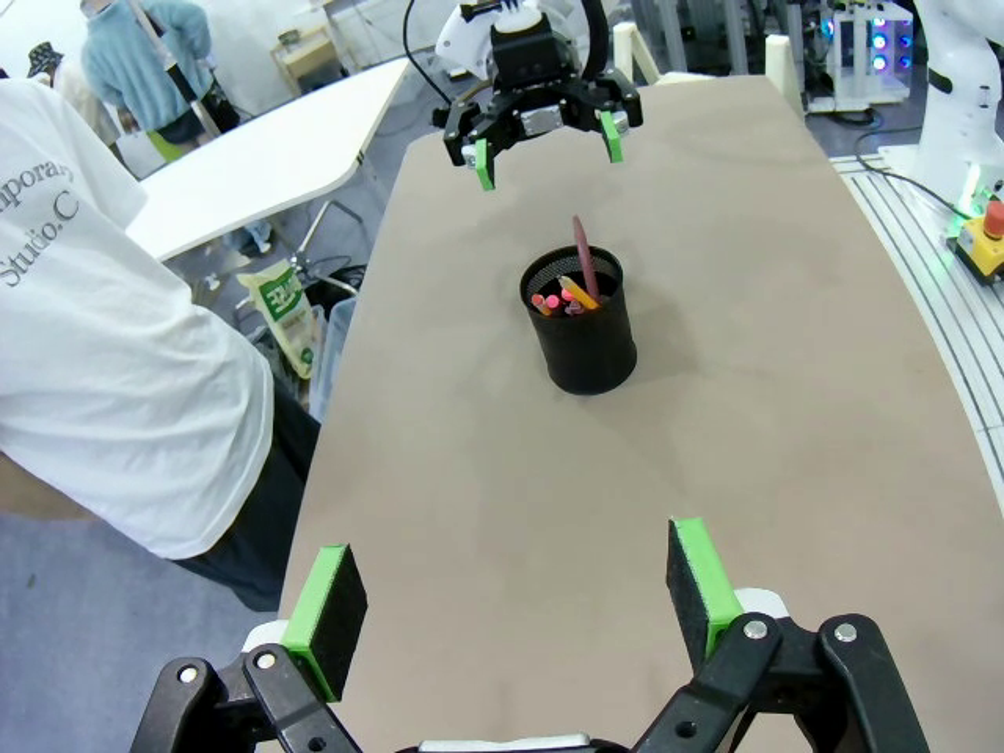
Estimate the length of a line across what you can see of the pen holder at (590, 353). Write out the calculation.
Actual span ≈ 7.3 cm
Edges: (538, 336), (625, 304)
Span in the image = sqrt((625 - 538)^2 + (336 - 304)^2) = 93 px
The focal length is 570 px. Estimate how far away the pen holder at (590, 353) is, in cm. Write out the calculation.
Depth = focal length * actual span / span in the image = 570 * 7.3 / 93 = 44.7 cm
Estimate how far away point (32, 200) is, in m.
0.396
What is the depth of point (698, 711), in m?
0.075
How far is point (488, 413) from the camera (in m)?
0.511
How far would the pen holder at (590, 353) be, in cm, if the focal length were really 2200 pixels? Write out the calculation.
Depth = focal length * actual span / span in the image = 2200 * 7.3 / 93 = 172.7 cm
